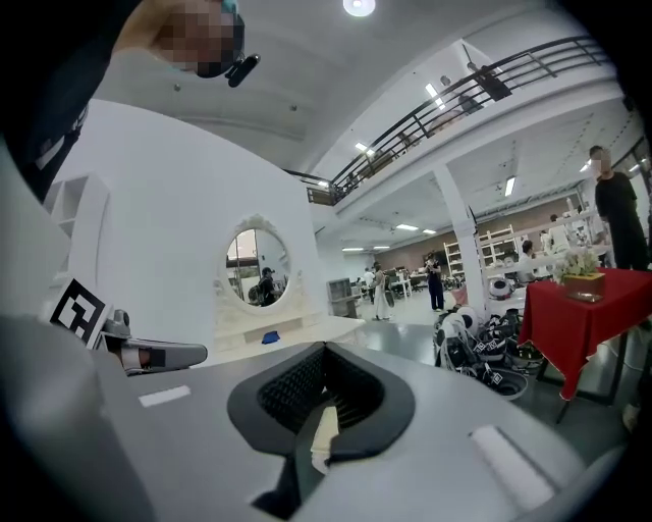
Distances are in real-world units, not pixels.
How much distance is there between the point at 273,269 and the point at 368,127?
186.69 inches

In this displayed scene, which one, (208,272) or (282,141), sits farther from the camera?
(282,141)

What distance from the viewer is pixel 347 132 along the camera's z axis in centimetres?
353.8

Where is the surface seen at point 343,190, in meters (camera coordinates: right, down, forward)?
(0.438, -1.896, 3.652)

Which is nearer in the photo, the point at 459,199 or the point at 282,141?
the point at 459,199

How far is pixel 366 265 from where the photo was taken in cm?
547.6

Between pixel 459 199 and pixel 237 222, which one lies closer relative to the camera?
pixel 237 222

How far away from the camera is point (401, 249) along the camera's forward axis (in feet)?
18.53

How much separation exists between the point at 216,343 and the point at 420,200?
4093mm

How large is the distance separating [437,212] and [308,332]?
4805 mm

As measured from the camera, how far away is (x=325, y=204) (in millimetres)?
3519

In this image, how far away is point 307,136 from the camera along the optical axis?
361.0cm

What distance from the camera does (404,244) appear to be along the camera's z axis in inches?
221.28

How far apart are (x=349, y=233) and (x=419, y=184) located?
2.79 m

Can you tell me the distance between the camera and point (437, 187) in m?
2.44

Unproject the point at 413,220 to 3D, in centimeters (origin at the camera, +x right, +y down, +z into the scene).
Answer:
(284.3, -145.2, 455.7)

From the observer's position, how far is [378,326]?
2854 mm

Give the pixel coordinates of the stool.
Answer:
(323, 434)
